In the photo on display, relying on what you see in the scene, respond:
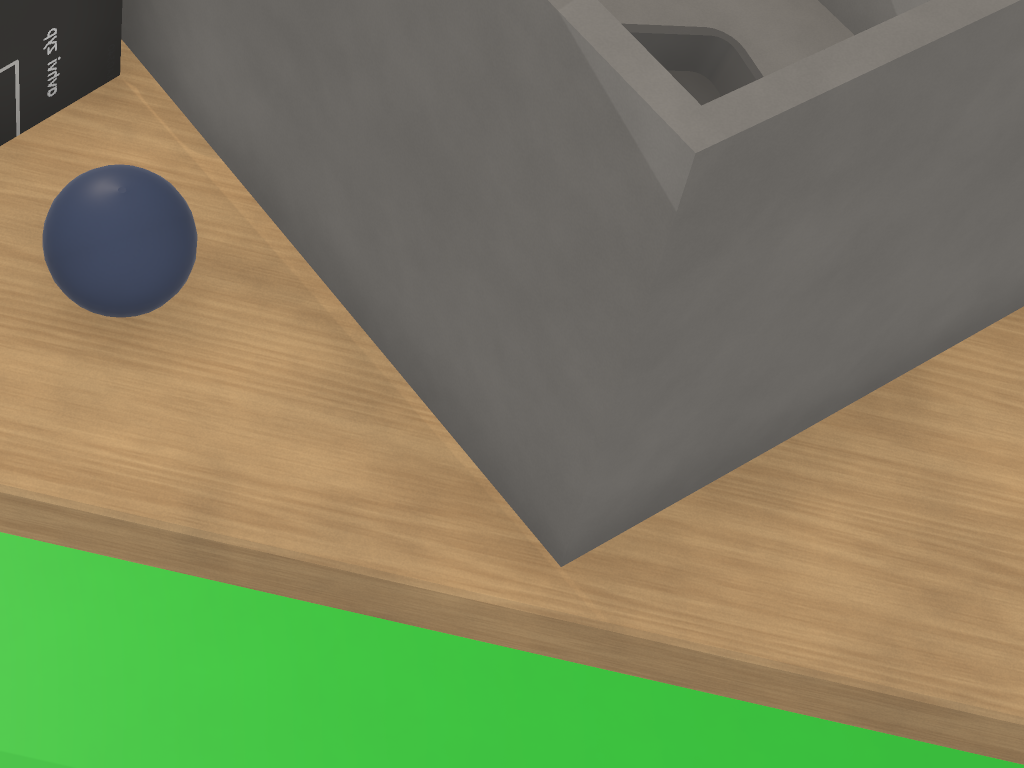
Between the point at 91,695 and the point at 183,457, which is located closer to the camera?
the point at 183,457

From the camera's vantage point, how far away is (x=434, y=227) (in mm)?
790

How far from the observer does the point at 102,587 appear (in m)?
1.751

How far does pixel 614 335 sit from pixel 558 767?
104.4 cm

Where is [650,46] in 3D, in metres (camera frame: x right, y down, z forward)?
(0.058, -0.141, 0.946)

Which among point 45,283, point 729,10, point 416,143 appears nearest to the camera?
point 416,143

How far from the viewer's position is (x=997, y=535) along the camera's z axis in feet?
2.815

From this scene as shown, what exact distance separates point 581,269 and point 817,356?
0.139m

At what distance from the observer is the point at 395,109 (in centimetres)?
77.7

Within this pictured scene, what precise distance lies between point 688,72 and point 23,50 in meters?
0.282

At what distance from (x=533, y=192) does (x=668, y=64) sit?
0.253 m

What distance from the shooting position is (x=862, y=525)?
85.1 cm

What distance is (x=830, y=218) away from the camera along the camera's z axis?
0.740 meters

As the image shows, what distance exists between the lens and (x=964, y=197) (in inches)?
31.55

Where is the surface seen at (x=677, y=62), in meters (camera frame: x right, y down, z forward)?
(0.070, -0.137, 0.962)

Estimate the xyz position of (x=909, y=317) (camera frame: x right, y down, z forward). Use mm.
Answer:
(150, -25, 856)

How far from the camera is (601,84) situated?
0.670 metres

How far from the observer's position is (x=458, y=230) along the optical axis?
30.57 inches

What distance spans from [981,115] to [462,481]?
0.229 metres

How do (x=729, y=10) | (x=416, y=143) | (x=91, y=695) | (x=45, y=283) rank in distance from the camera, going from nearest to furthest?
(x=416, y=143) → (x=45, y=283) → (x=729, y=10) → (x=91, y=695)

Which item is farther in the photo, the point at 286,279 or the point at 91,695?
the point at 91,695

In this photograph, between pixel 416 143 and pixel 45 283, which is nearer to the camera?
pixel 416 143

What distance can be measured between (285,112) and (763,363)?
0.668 feet
